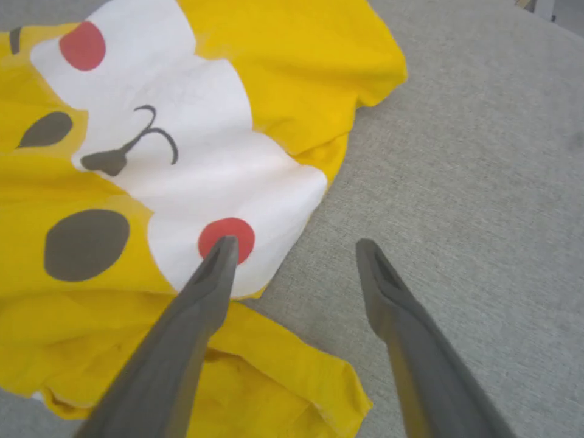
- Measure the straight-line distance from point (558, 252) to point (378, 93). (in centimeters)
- 13.0 cm.
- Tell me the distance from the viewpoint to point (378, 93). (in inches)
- 6.2 in.
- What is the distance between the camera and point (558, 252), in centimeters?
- 16.2 cm.
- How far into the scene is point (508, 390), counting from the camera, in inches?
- 5.5 in.
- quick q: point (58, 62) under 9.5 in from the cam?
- Yes.
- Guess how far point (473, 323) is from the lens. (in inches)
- 5.7 in.
